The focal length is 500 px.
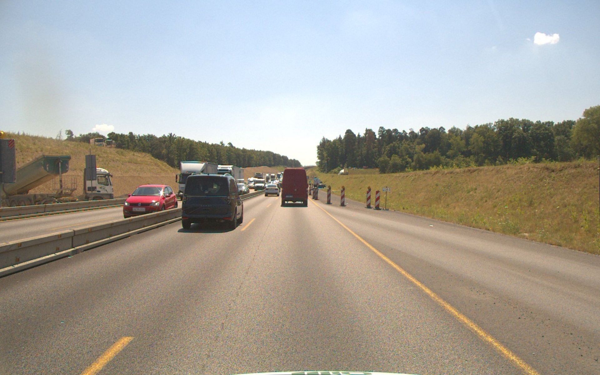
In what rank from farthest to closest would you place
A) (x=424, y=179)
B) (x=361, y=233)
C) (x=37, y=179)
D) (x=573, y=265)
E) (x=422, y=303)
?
(x=424, y=179) > (x=37, y=179) > (x=361, y=233) > (x=573, y=265) > (x=422, y=303)

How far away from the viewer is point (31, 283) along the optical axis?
765 centimetres

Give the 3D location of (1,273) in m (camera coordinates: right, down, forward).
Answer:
(-4.85, 1.36, 8.08)

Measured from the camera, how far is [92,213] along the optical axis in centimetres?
2599

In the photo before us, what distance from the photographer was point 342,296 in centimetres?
695

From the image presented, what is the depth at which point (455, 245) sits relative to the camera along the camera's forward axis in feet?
43.8

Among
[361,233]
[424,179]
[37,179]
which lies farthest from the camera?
[424,179]

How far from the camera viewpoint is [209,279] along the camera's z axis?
8.15 meters

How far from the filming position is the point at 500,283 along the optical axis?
319 inches

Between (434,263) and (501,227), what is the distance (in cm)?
1047

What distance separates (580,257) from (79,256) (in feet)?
36.0

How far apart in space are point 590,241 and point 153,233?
1385 centimetres

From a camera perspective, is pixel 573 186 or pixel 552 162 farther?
pixel 552 162

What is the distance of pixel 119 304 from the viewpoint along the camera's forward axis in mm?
6403

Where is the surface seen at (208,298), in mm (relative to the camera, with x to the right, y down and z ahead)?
(-1295, 1465, 6774)

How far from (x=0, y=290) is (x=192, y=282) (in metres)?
2.70

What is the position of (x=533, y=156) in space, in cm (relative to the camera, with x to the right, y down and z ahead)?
(1448, -170, 3197)

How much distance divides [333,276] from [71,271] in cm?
456

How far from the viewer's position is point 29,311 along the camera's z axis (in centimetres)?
607

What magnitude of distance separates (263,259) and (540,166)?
22615 mm

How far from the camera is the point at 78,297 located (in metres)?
6.80

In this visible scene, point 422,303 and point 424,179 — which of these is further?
point 424,179

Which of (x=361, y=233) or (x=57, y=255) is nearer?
(x=57, y=255)
